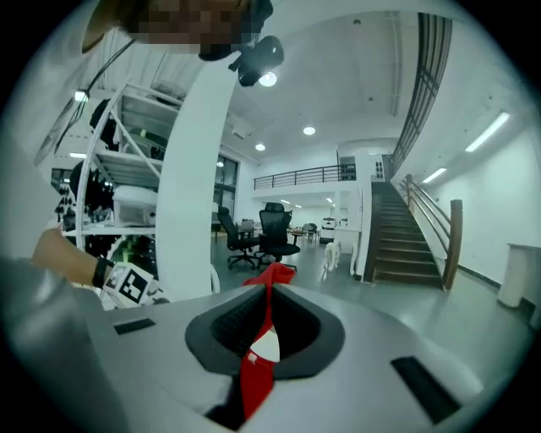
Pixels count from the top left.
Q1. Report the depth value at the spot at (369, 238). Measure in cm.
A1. 153

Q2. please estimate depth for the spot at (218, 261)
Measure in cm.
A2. 188

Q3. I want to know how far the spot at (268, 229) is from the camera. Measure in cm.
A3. 172

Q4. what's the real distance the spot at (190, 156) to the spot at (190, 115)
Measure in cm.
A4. 23

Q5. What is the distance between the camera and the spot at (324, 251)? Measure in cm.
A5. 266

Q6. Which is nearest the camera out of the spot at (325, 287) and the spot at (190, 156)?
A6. spot at (190, 156)

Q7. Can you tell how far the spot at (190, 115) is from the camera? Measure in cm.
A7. 47

